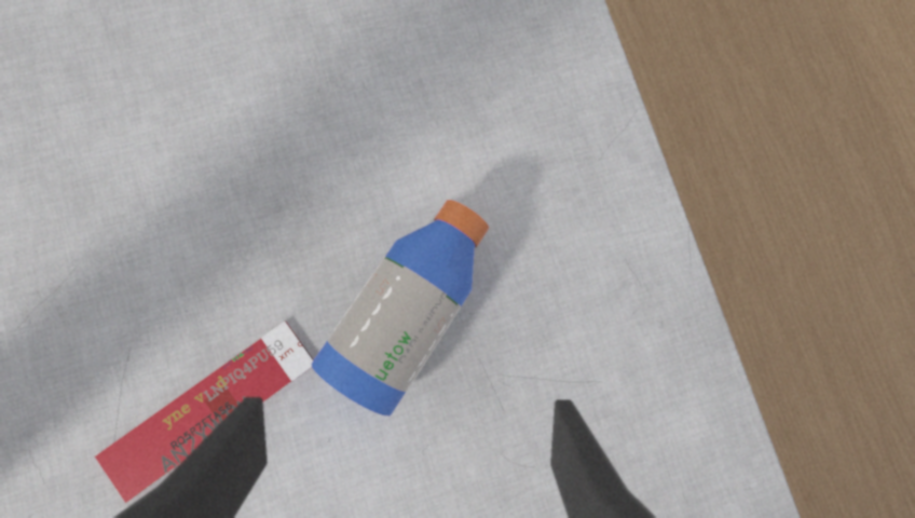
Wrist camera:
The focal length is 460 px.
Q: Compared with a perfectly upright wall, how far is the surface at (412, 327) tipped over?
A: approximately 68°
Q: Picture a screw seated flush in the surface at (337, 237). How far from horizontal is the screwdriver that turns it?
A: approximately 90°
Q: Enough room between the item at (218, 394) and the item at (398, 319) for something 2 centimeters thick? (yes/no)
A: no
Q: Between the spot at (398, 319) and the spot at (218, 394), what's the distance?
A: approximately 12 centimeters
